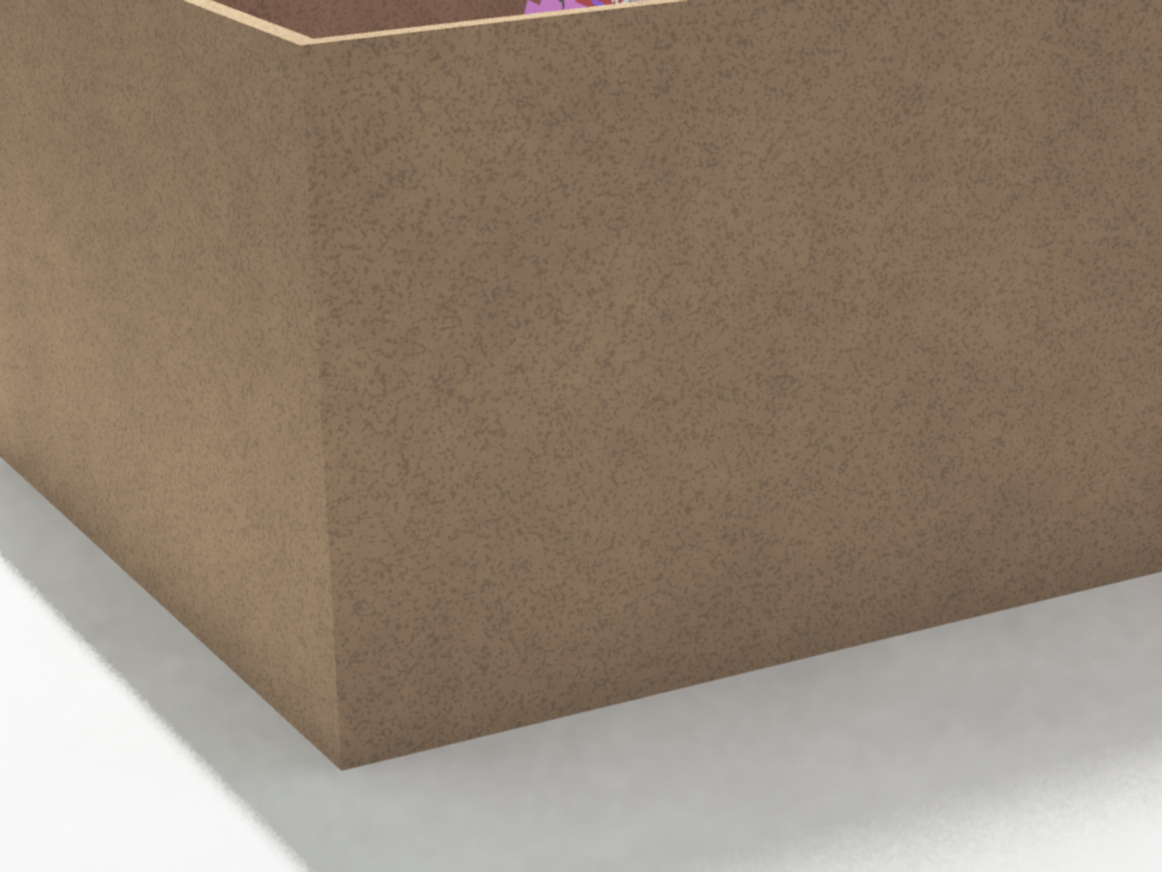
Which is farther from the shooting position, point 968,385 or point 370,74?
point 968,385

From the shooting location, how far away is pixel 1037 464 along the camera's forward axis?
0.934 meters

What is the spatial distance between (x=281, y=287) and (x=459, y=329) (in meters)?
0.053

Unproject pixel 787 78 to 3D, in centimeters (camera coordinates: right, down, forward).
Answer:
(6.3, -10.9, 84.6)

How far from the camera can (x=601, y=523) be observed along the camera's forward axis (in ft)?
2.812

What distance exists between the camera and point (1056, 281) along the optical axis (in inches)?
36.11

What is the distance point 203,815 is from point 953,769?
0.222 metres

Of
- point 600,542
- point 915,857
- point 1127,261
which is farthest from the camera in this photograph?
point 1127,261

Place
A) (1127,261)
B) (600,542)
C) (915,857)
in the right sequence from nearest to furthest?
(915,857)
(600,542)
(1127,261)

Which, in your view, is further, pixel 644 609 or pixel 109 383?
pixel 109 383

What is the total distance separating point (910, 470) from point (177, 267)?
0.247 meters

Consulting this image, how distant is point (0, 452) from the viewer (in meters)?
1.125

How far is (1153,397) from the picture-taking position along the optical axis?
37.45 inches

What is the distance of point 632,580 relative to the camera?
868 mm

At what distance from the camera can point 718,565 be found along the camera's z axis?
0.882m

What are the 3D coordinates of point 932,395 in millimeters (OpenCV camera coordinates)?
(115, -13, 905)

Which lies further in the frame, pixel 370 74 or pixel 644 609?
pixel 644 609

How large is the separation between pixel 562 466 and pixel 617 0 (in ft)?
0.749

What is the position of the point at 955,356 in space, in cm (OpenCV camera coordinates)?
(12.2, -2.6, 90.5)

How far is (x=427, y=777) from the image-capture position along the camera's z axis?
2.725 ft

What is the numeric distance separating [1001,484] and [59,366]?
35.1 cm

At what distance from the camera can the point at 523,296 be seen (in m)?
0.822

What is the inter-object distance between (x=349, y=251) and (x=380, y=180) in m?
0.022
